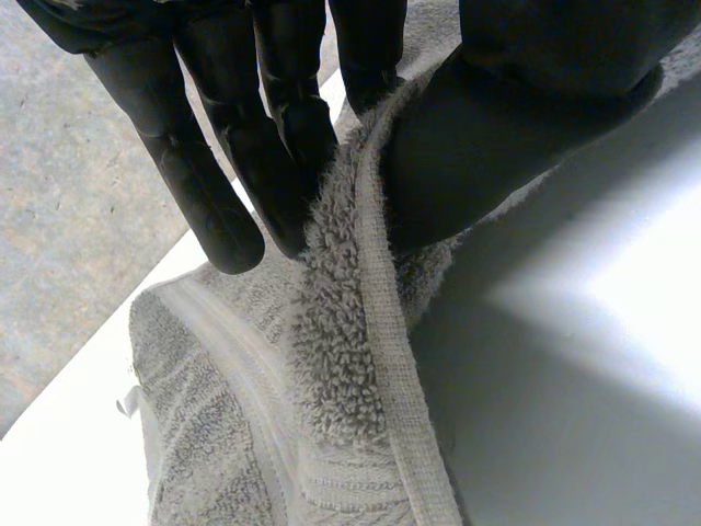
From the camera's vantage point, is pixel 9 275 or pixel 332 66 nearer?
pixel 9 275

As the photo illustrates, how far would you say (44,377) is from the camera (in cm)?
61.2

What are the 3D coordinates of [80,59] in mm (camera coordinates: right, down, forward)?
(-361, -276, 568)

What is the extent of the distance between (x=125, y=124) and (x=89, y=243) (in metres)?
0.178

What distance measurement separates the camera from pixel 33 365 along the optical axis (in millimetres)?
605

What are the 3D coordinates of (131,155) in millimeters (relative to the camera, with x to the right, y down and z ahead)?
(-317, -161, 617)

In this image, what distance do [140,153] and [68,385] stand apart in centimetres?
33.3

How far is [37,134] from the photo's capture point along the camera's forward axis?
55.9 centimetres

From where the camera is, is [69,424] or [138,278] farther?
[138,278]

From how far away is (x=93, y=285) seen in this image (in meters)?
0.623

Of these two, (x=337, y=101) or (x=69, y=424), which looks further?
(x=337, y=101)

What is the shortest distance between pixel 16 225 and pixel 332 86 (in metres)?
0.502

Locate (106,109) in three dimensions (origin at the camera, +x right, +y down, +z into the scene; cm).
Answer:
(-34.0, -21.9, 59.2)

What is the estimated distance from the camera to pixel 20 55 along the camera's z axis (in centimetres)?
53.7

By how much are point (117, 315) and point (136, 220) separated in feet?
0.463

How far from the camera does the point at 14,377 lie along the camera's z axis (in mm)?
596

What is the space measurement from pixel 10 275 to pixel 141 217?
0.181 meters

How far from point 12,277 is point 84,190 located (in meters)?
0.150

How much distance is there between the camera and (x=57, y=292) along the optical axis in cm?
60.2

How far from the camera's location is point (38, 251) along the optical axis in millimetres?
583

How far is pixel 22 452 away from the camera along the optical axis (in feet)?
1.672
